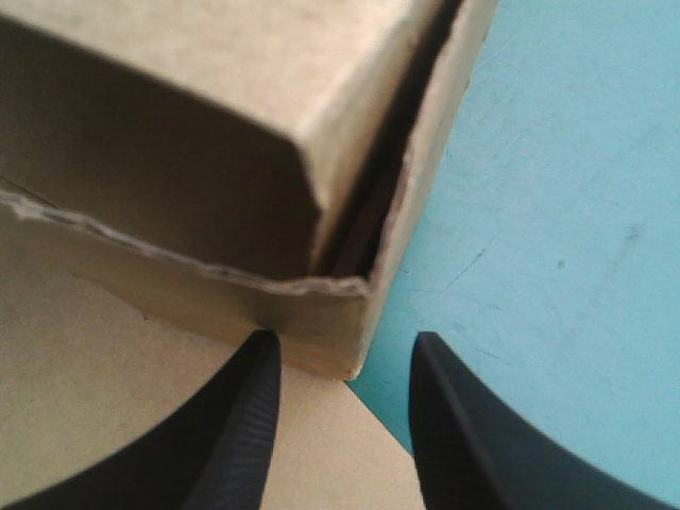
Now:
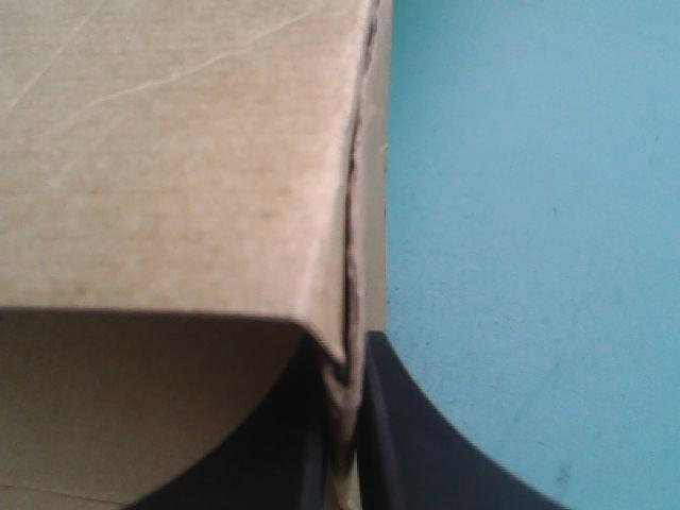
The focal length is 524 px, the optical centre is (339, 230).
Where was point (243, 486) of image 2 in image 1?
on the gripper
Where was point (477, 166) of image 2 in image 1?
out of view
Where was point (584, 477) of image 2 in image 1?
[655, 239]
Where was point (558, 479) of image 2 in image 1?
[627, 238]
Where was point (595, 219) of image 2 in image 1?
out of view
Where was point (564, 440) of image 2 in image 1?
[641, 204]
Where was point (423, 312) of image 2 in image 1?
[511, 68]
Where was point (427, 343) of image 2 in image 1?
[511, 99]
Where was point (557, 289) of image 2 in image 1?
[664, 58]
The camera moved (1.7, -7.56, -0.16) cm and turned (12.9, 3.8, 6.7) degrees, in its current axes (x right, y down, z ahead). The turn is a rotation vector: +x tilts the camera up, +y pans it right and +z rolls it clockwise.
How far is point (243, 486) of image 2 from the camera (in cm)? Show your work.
Match in image 1: it moves with the camera, so can't triangulate
Estimated depth ≈ 6.3 cm
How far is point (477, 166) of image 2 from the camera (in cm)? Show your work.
Match in image 1: out of view, so can't triangulate
Estimated depth ≈ 33.6 cm
